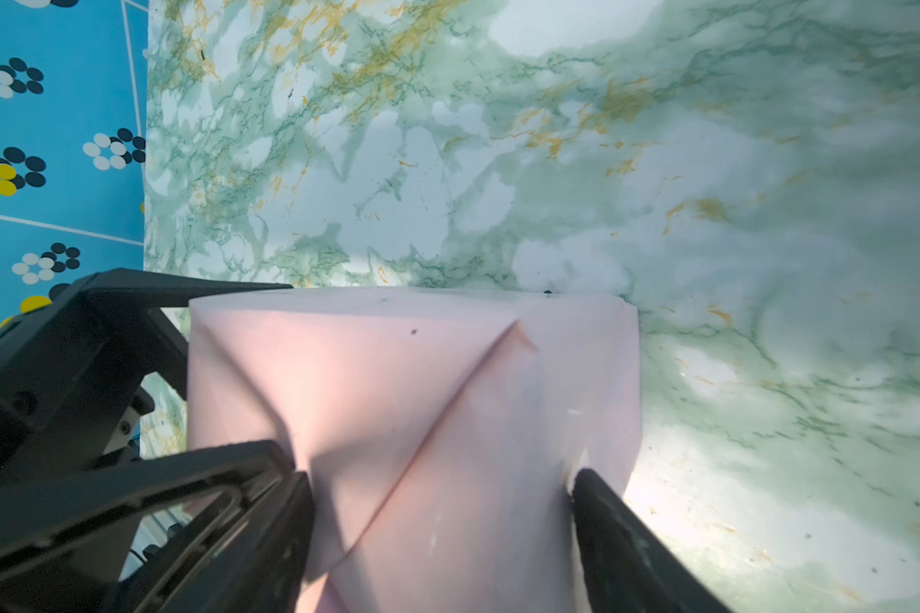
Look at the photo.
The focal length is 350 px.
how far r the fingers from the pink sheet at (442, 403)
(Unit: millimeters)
My estimate: 34 mm.
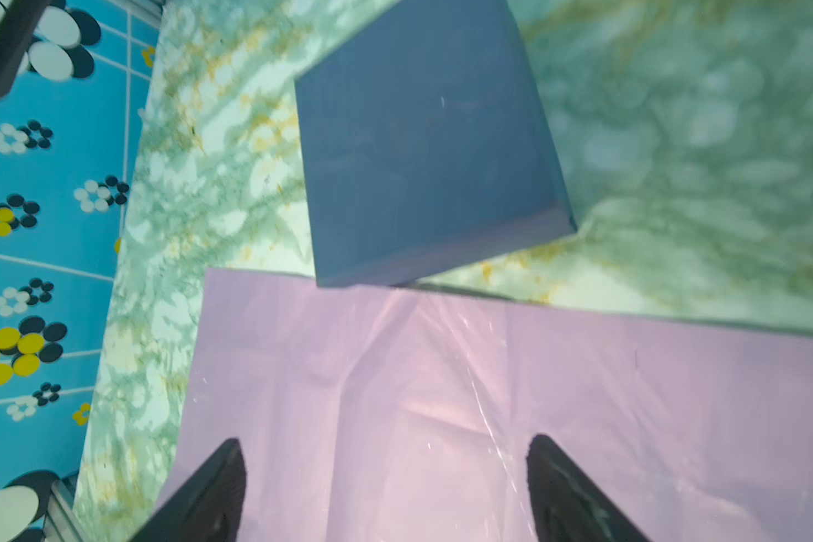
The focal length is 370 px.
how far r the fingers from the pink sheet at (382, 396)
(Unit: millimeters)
My estimate: 169 mm.
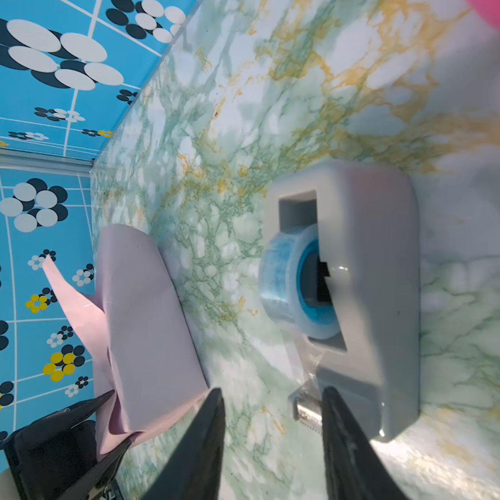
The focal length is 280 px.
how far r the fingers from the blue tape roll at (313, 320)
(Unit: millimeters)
My estimate: 32 mm.
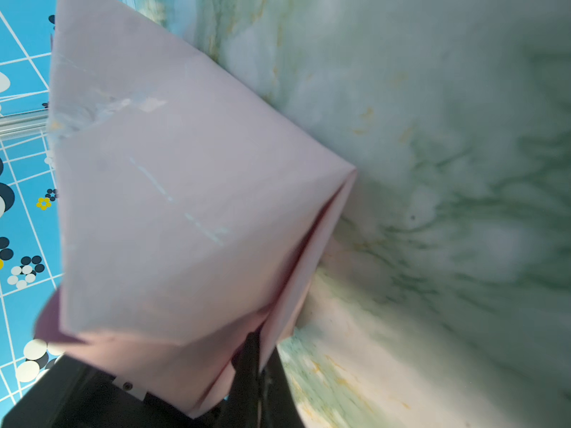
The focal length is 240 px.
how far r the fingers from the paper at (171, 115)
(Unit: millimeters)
My estimate: 88 mm.
